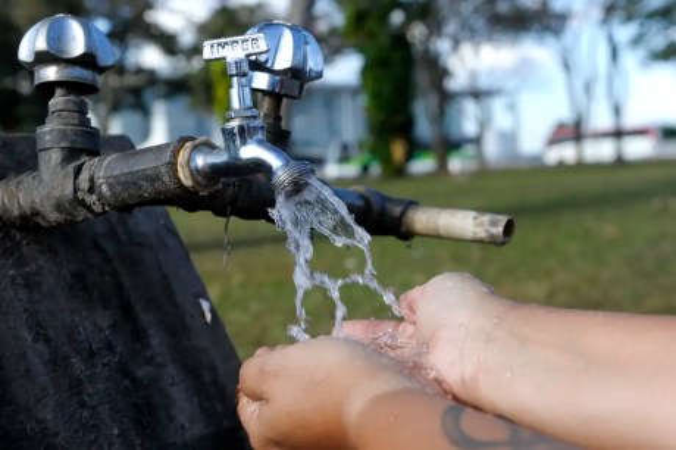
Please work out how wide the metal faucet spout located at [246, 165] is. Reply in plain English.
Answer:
About 0.9 in, judging by the image.
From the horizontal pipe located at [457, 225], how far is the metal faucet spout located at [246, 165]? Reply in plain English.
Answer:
Straight line: 12.0 in.
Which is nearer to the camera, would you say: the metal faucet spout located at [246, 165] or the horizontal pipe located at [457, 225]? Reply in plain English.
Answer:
The metal faucet spout.
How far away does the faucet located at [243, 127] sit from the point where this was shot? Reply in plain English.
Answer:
Close to 42.4 in.
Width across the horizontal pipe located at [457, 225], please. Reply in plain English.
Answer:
Best guess: 0.9 in.
